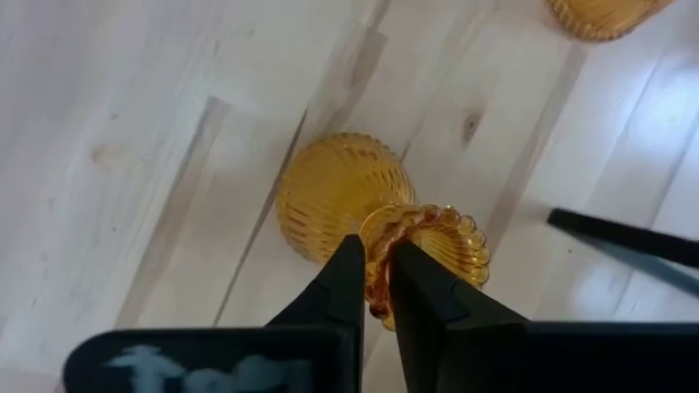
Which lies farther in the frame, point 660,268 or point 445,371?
point 660,268

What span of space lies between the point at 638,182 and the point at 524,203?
76 mm

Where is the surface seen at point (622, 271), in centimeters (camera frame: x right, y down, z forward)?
(16.9, 4.8, 21.6)

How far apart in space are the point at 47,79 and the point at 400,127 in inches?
6.19

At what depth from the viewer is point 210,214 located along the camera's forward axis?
0.555ft

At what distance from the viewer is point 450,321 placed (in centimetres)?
6.0

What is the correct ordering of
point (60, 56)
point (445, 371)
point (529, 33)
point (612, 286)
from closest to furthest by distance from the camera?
point (445, 371)
point (60, 56)
point (529, 33)
point (612, 286)

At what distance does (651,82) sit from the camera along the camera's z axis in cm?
20.1

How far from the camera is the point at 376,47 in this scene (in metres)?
0.17

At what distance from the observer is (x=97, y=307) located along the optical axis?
0.17 meters

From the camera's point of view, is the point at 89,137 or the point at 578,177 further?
the point at 578,177

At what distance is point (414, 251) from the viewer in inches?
3.65

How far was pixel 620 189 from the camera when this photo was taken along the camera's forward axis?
0.681ft

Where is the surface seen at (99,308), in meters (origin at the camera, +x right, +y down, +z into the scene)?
(-0.117, 0.054, 0.167)

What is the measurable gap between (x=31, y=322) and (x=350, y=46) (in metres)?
0.20

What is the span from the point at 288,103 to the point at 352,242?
0.09 m

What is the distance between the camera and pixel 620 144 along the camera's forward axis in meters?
0.20
